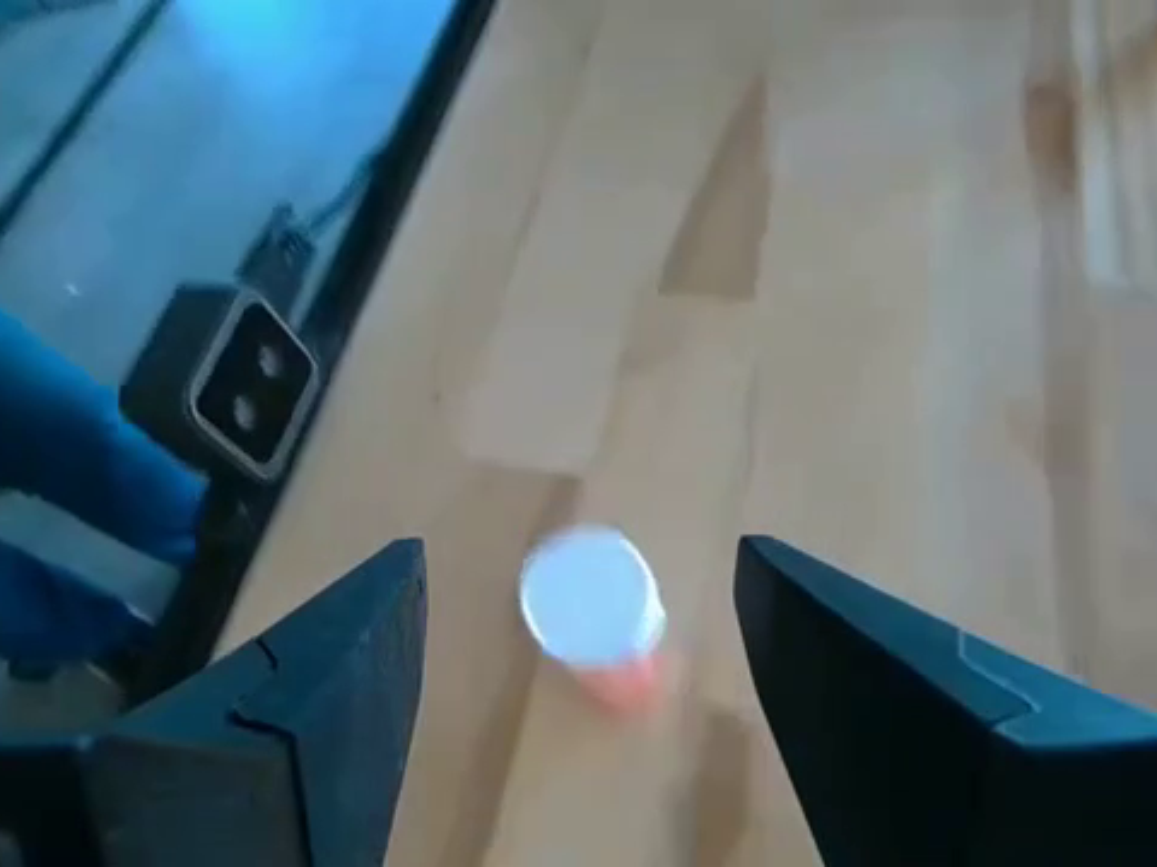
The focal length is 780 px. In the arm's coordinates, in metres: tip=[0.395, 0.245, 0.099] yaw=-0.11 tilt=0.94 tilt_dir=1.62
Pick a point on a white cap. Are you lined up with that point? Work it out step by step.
White cap: pixel (589, 593)
Going straight down, the gripper lands at: (627, 657)
Gap right in the image ~ -0.006 m
Gap up in the image ~ 0.012 m
Image right, in the arm's axes = (cos(yaw), sin(yaw)) = (cos(-0.11), sin(-0.11)) = (0.994, -0.110)
Image up, in the arm's axes = (-sin(yaw), cos(yaw)) = (0.110, 0.994)
Move = gap right * image right + gap up * image up = -0.006 * (0.994, -0.110) + 0.012 * (0.110, 0.994) = (-0.005, 0.013) m
Target = tip + move = (0.395, 0.245) + (-0.005, 0.013) = (0.390, 0.258) m
Length of the move = sqrt((-0.005)**2 + 0.013**2) = 0.014 m
Lined up (within 0.02 m)? 0.014 < 0.02, so yes
